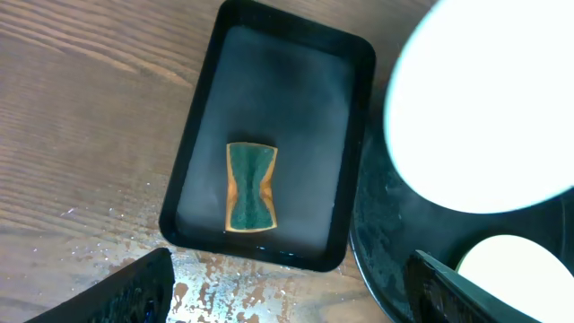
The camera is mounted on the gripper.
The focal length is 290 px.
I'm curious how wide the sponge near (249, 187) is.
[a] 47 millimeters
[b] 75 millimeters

a

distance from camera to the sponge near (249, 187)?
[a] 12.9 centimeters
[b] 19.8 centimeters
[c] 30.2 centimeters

c

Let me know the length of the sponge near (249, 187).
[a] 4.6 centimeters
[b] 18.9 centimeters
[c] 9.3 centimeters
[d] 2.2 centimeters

c

